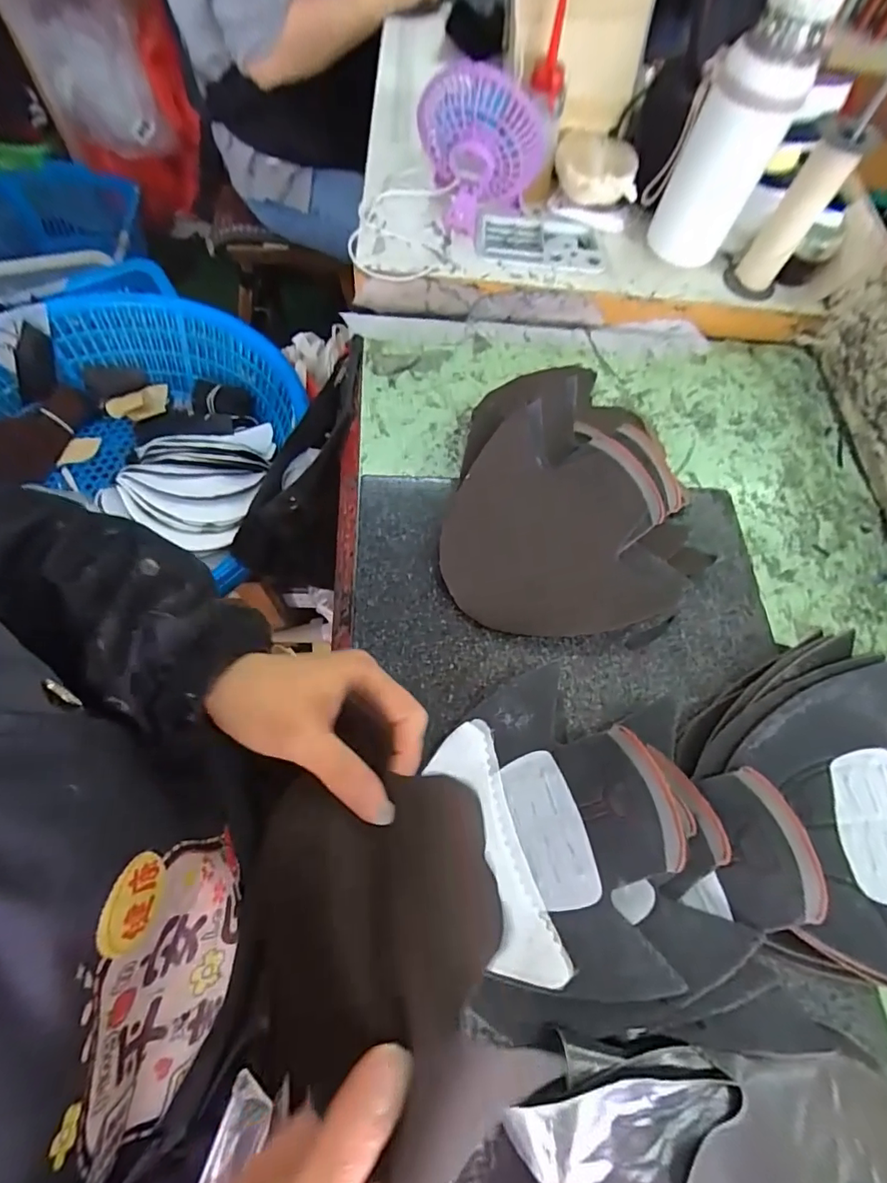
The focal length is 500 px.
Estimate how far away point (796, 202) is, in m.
0.489
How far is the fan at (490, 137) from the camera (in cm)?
52.2
